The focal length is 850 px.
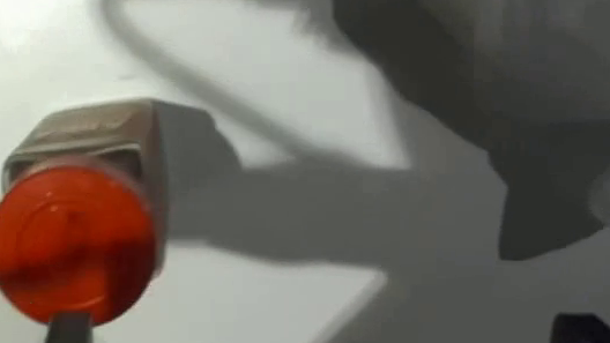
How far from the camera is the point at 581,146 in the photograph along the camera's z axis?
13.20 inches

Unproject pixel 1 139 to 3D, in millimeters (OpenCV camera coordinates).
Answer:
(-112, -12, 304)

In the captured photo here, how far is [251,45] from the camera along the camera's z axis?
30.8 centimetres

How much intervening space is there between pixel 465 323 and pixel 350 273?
0.167 feet

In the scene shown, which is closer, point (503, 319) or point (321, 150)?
point (321, 150)

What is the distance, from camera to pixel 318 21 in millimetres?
310

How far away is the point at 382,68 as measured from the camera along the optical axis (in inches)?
12.51

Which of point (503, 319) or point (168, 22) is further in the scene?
point (503, 319)

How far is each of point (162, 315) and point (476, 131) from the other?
13.8cm

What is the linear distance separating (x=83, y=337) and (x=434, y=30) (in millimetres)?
212

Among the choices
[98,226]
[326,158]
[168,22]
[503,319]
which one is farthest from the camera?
[503,319]

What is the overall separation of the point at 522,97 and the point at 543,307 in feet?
0.291

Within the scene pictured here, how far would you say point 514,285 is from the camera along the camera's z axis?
34.6 centimetres

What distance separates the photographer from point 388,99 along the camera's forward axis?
32.1 cm

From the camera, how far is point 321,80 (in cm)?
31.5

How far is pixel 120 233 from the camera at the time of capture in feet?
0.535

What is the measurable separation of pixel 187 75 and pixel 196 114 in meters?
0.015

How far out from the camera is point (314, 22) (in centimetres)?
31.0

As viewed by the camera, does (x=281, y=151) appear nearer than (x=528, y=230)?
Yes

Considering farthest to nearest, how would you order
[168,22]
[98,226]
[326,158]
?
[326,158], [168,22], [98,226]

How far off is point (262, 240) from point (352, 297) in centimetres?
4.3

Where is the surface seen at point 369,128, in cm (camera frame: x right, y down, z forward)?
(2.3, -1.5, 32.2)

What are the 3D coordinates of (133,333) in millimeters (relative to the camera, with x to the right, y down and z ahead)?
(-68, 64, 329)
